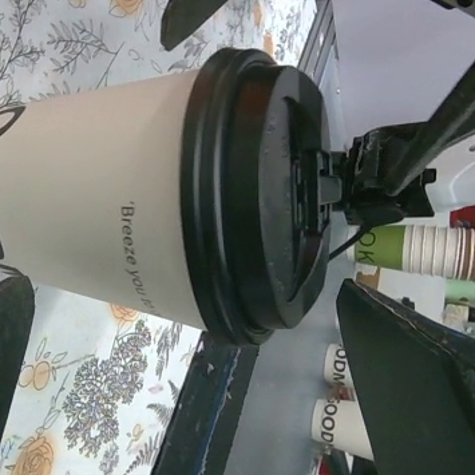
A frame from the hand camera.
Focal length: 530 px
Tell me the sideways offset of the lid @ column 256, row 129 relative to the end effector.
Right 1.7 centimetres

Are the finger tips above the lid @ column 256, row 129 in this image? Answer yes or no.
No

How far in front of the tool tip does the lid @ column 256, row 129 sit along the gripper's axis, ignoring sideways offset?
1.6 centimetres

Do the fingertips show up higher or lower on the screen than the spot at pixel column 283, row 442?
Higher

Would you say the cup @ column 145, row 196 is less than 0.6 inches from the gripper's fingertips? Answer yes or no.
No

